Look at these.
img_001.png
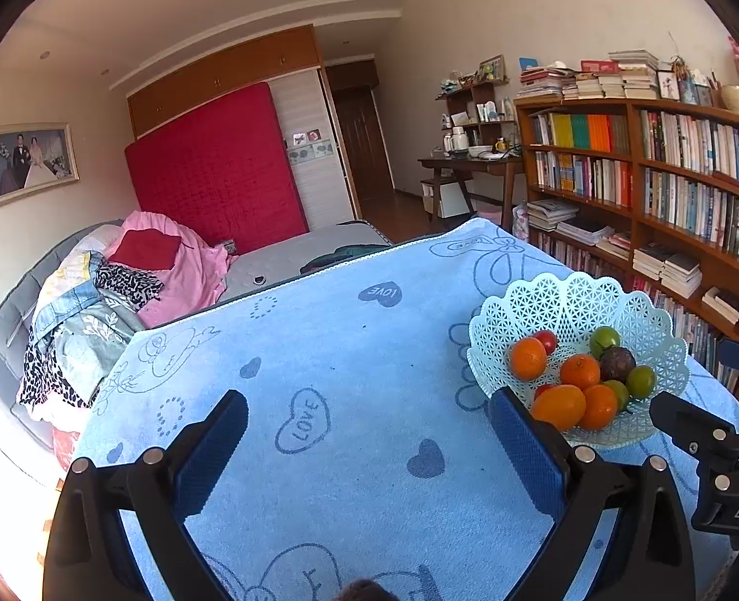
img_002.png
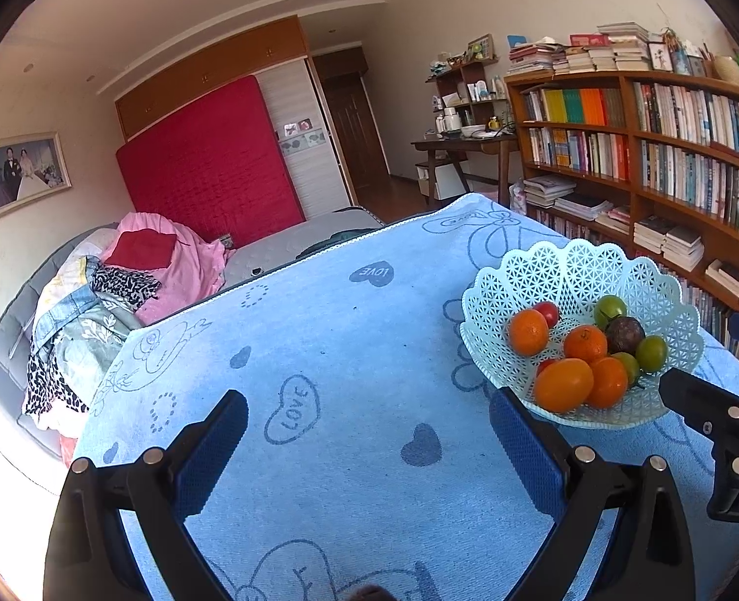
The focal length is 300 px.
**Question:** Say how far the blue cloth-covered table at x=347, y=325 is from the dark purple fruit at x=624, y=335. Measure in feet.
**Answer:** 1.0

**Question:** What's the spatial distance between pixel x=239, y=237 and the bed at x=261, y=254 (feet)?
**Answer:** 4.1

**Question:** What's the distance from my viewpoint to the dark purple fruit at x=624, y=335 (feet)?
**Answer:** 0.6

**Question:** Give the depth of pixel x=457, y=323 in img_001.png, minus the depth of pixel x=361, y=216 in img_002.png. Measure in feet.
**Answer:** -5.3

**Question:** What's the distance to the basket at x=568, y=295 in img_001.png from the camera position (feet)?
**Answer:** 0.9

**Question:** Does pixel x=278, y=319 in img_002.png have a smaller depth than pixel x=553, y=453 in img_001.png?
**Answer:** No.

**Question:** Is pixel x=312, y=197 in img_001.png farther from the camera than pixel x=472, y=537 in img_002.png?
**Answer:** Yes.

